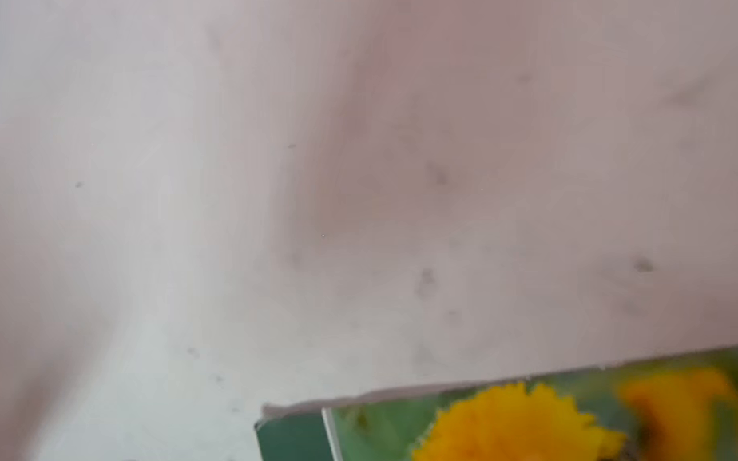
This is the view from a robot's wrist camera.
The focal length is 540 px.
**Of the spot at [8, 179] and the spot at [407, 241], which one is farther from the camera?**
spot at [8, 179]

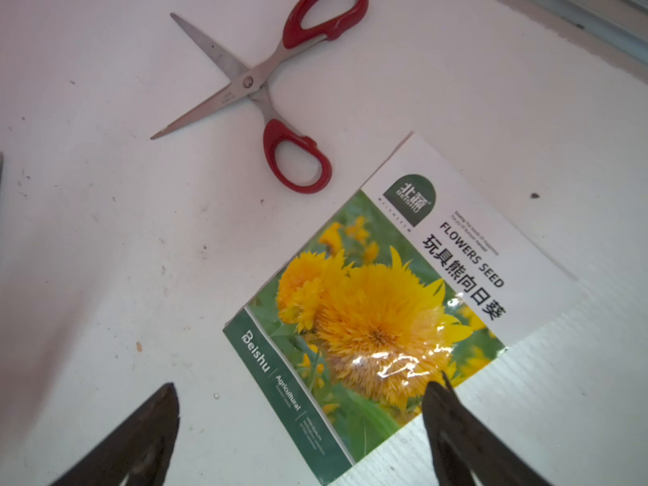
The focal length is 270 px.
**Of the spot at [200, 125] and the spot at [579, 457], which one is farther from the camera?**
spot at [200, 125]

